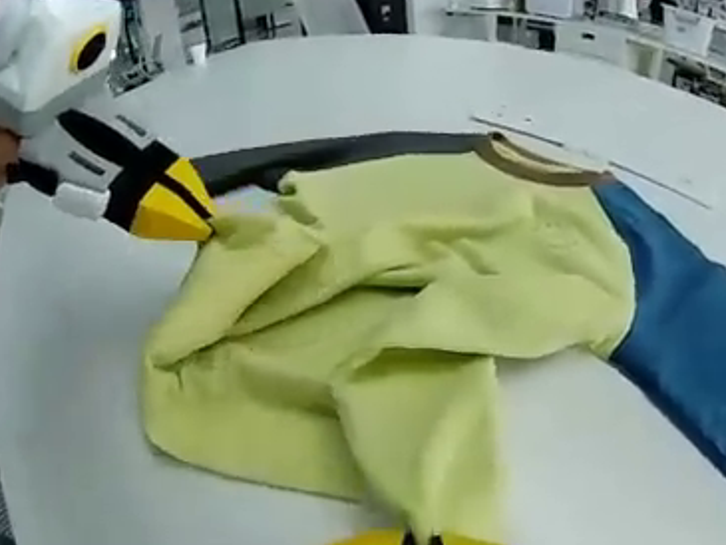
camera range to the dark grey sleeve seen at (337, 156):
0.406 m
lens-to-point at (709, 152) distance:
0.394 m
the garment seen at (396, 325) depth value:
0.191 m
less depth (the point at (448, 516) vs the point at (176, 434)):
the point at (448, 516)
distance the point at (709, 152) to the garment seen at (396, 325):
0.512 m
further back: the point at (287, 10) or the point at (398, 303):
the point at (287, 10)
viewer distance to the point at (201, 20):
5.299 m
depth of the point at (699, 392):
0.157 m
